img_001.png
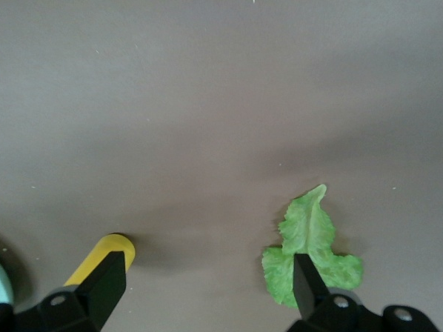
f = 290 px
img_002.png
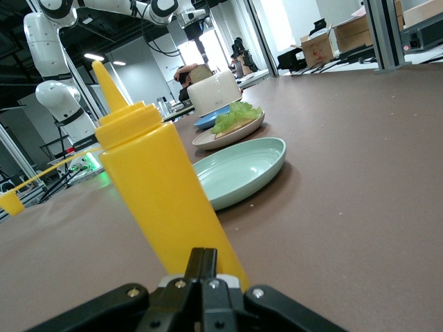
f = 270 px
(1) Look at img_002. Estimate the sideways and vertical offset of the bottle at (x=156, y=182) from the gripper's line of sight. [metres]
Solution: Left by 0.020 meters, up by 0.057 meters.
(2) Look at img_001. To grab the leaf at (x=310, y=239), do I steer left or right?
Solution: Right.
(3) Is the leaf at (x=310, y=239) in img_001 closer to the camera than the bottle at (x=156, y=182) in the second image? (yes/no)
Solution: No.
